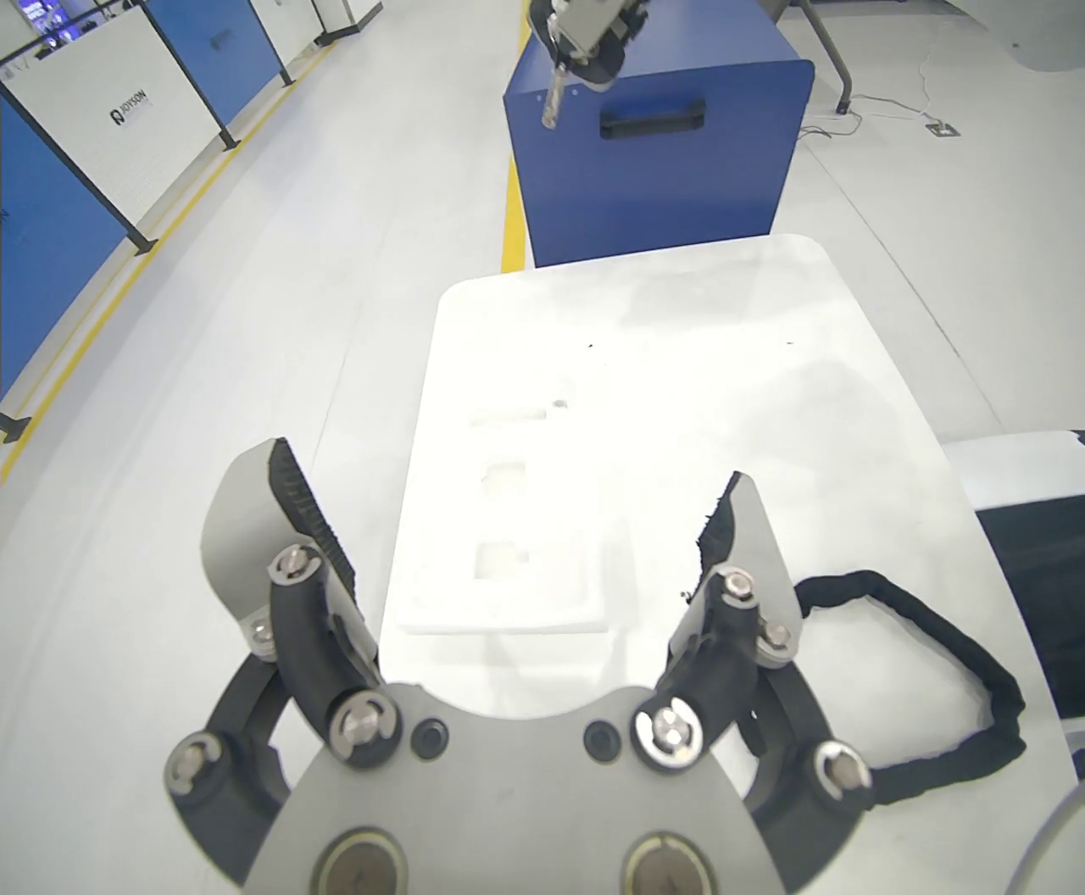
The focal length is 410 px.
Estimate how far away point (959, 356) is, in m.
1.101
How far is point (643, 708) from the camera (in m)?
0.060
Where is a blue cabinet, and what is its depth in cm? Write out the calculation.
Position in the image: (653, 163)
Edges: (509, 133), (798, 133)
Span in pixels = 798 - 509 = 289 px
True span ~ 40.6 cm
Distance = focal length * true span / span in pixels = 410 * 40.6 / 289 = 57.6 cm
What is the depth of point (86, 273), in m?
2.230
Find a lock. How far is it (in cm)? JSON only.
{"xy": [942, 654], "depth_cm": 31.1}
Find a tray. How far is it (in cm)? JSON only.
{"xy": [500, 614], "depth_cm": 37.2}
